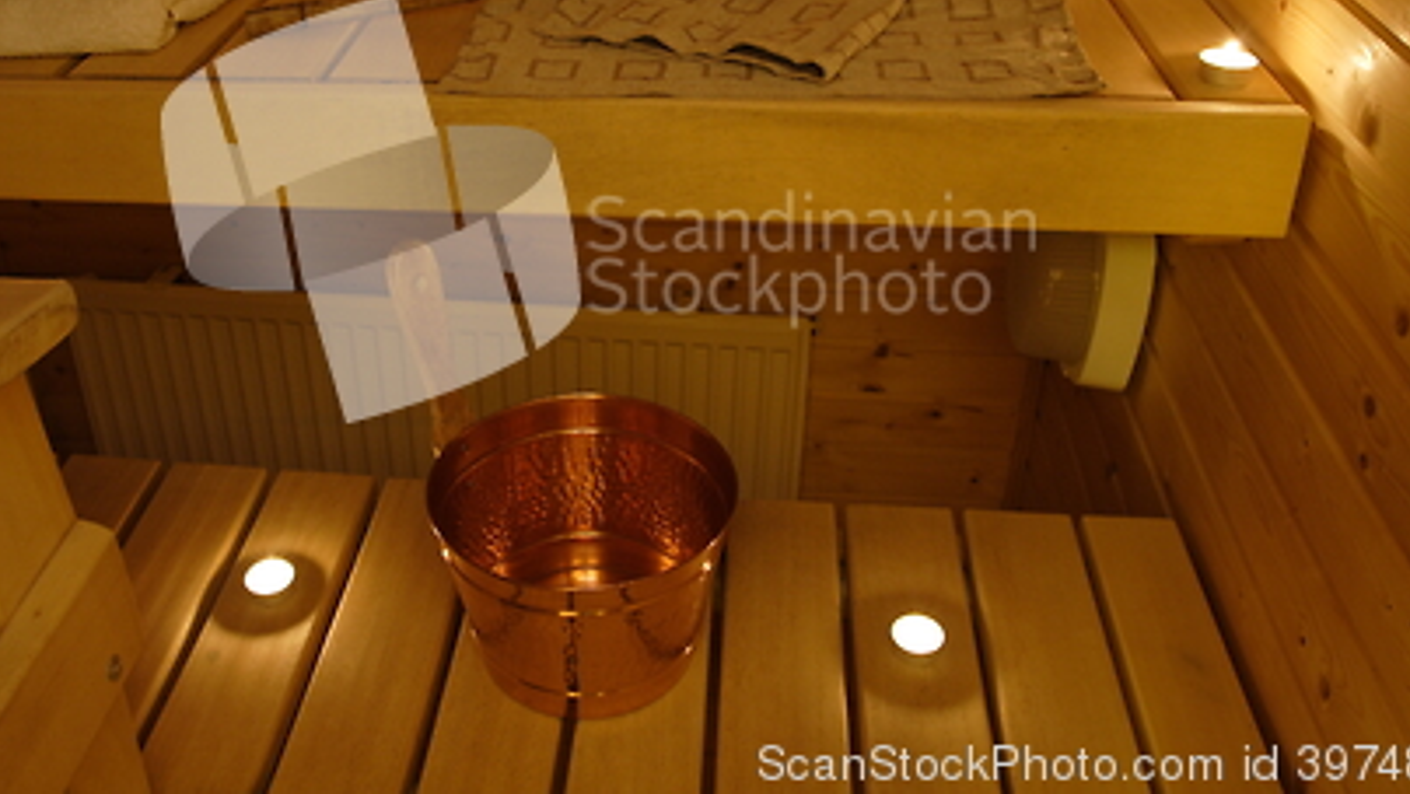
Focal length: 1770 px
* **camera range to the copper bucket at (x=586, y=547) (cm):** 163
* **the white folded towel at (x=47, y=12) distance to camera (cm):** 156
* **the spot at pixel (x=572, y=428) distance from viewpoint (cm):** 158
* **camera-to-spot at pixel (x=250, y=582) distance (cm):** 160
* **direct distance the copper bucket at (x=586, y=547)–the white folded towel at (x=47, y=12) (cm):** 68
